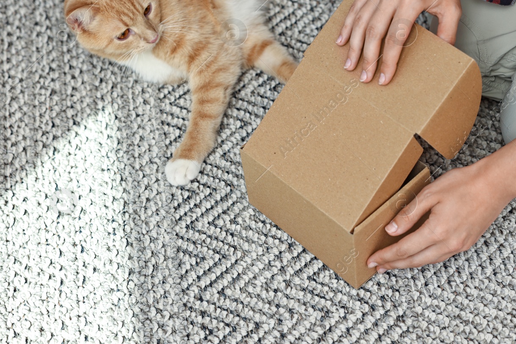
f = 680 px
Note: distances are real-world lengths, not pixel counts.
the point at column 295, row 171 → the point at column 405, row 30 length - 18.1 cm.
the open cardboard box at column 356, row 144 depth from viewpoint - 68.1 cm.
lens-to-point at column 140, row 269 distance - 81.6 cm.
range to the point at column 311, row 188 - 68.5 cm.
the point at column 295, row 171 observed depth - 69.5 cm.
